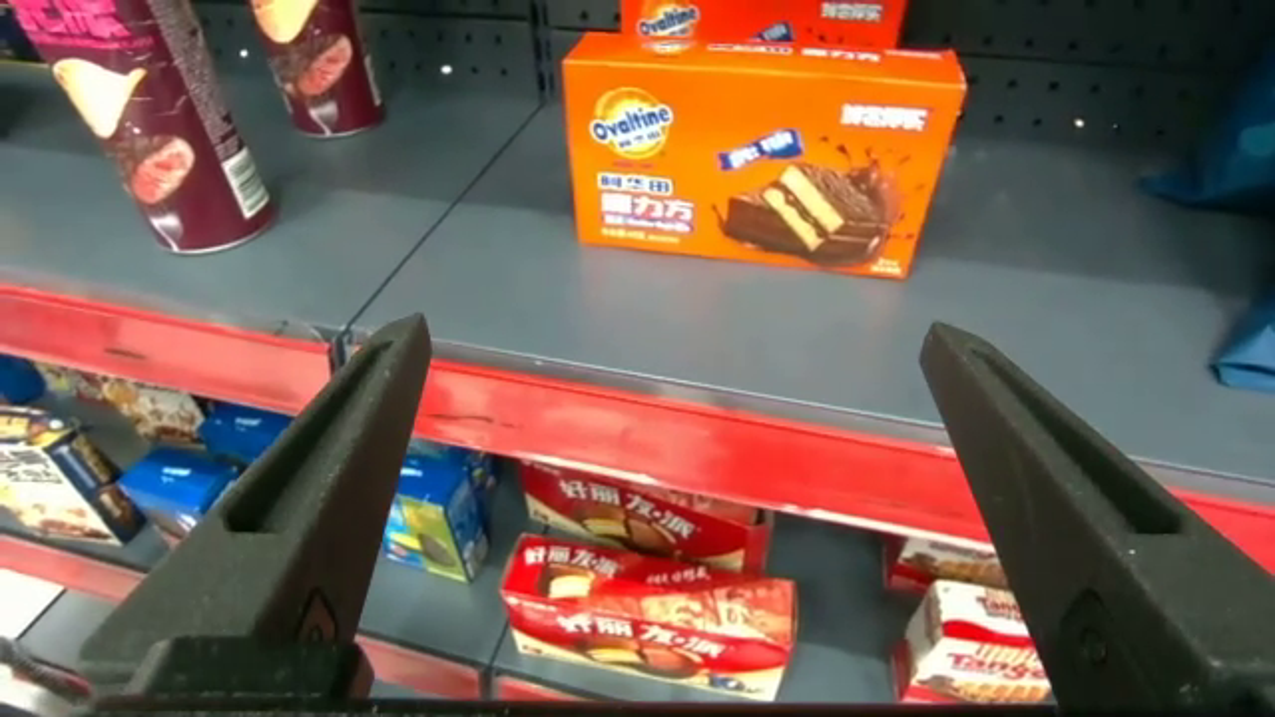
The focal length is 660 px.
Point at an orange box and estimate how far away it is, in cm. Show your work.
Pixel: (760, 148)
Edges: (568, 146), (940, 166)
Span in the image = √((940 - 568)² + (166 - 146)²) = 373 px
True span ≈ 17.9 cm
Depth = focal length · true span / span in the image = 660 · 17.9 / 373 = 31.7 cm
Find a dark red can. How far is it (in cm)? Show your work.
Pixel: (122, 48)
Edges: (99, 140), (212, 68)
Span in the image = √((212 - 99)² + (140 - 68)²) = 134 px
True span ≈ 6.4 cm
Depth = focal length · true span / span in the image = 660 · 6.4 / 134 = 31.5 cm
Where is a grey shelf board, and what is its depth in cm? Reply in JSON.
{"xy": [1104, 279], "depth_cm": 34.4}
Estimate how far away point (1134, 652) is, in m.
0.071
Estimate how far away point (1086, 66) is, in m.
0.431
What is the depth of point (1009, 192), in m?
0.413
